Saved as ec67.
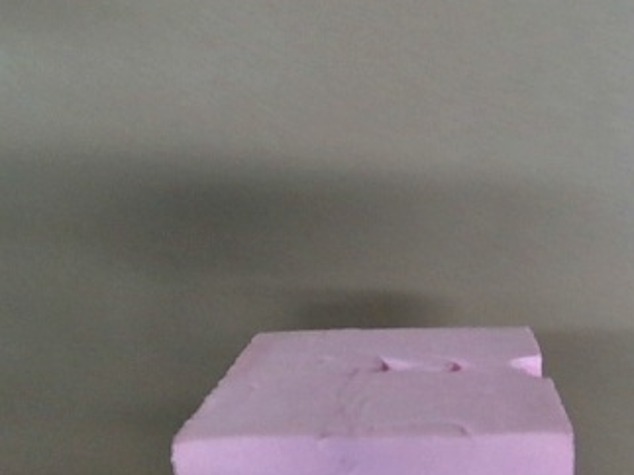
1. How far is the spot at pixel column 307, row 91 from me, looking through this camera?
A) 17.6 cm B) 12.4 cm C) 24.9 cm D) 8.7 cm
C
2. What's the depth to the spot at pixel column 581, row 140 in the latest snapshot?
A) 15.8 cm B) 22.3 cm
B
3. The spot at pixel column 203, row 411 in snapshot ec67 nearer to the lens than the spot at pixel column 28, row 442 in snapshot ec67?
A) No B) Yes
B
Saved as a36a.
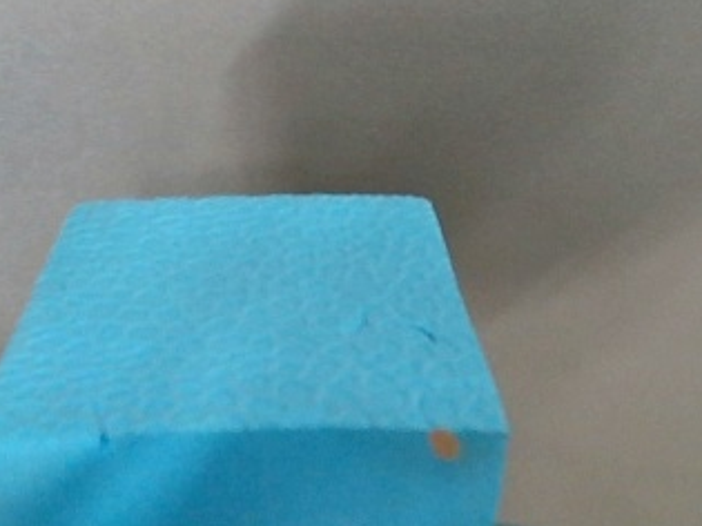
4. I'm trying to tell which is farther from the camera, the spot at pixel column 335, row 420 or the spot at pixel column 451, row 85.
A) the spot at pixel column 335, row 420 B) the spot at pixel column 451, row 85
B
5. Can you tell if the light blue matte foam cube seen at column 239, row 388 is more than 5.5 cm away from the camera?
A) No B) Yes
B
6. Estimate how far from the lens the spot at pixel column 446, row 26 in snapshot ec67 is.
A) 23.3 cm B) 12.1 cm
A
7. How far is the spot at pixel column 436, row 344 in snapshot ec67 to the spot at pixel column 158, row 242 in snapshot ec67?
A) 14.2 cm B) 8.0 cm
A
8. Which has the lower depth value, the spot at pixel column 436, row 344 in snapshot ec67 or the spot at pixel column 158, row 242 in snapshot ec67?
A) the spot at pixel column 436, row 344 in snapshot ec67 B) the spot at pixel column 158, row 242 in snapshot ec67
A
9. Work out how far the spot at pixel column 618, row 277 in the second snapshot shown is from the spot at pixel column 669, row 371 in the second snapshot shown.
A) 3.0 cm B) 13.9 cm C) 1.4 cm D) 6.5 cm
A
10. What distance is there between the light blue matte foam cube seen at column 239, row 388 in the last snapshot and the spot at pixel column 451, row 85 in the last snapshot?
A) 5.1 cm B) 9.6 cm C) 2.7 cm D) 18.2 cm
B
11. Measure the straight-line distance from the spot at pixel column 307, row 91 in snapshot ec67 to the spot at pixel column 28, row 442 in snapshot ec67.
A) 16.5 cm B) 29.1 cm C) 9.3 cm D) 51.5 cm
A
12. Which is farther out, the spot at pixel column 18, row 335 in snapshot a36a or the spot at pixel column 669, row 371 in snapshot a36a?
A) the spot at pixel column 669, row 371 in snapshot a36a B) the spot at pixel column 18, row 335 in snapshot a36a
A
